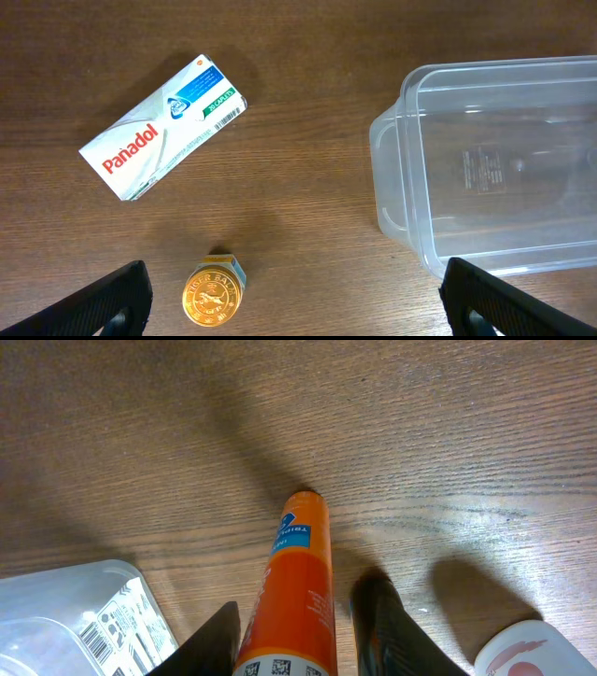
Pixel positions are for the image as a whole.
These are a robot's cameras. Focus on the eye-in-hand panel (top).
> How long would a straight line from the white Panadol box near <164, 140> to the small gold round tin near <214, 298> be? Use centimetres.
Close to 12.0 centimetres.
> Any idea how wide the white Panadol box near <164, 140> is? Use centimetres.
Close to 5.2 centimetres.
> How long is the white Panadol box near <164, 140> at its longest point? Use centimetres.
Around 11.9 centimetres, longest side.
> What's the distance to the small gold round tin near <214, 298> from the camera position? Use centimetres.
Roughly 20.3 centimetres.
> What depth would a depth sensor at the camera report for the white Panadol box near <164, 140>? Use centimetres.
Looks like 22.9 centimetres.
